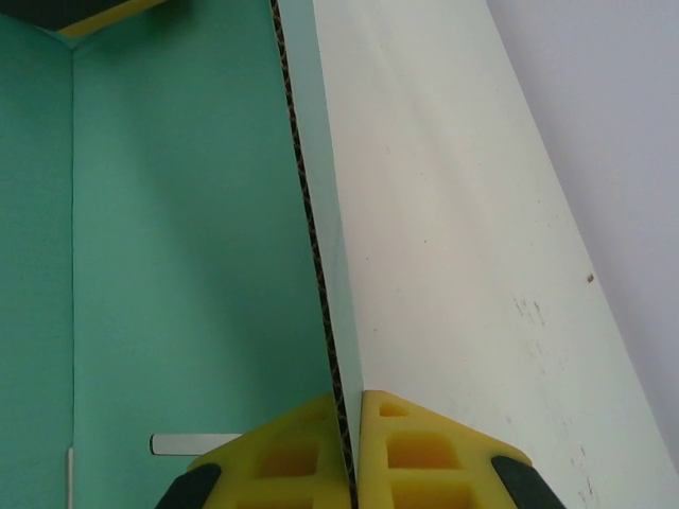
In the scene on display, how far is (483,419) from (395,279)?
109 mm

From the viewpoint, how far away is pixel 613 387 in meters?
0.388

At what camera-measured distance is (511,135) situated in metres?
0.364

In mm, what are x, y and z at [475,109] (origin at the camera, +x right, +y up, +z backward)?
(109, 117, -335)

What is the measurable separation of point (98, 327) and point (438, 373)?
0.579 feet

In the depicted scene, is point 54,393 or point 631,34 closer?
point 54,393

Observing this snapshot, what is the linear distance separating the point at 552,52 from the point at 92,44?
36.4cm

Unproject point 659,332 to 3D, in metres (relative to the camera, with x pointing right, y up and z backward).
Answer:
(0.298, -0.074, -0.384)

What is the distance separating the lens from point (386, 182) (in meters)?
0.248

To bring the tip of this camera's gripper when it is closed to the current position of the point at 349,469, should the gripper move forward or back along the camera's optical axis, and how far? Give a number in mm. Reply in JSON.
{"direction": "back", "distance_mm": 29}

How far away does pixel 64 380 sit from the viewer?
5.67 inches

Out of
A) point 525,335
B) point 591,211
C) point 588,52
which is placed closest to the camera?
point 525,335

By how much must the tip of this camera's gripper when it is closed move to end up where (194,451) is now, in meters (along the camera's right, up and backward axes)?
(-0.053, -0.034, -0.051)

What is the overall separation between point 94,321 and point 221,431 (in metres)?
0.061

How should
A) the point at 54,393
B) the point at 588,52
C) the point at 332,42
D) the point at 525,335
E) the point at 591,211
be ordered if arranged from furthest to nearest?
the point at 591,211, the point at 588,52, the point at 525,335, the point at 332,42, the point at 54,393

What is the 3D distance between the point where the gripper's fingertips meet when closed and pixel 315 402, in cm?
1.2

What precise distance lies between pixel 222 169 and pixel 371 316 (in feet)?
0.350

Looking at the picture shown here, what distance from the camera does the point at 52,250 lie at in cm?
14.7

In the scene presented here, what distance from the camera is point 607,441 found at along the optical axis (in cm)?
35.7

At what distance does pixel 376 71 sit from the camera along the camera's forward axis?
10.46 inches

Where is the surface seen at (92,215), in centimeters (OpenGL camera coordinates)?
(-9.5, 1.5, -15.6)

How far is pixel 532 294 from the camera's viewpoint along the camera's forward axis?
1.081 ft

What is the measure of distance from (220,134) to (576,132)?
34.2cm

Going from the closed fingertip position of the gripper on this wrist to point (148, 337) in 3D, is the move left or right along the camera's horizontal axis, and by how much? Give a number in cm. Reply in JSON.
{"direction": "left", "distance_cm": 7.2}

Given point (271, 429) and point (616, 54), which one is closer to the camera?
point (271, 429)

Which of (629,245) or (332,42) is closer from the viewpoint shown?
(332,42)

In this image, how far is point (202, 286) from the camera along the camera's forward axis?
0.507ft
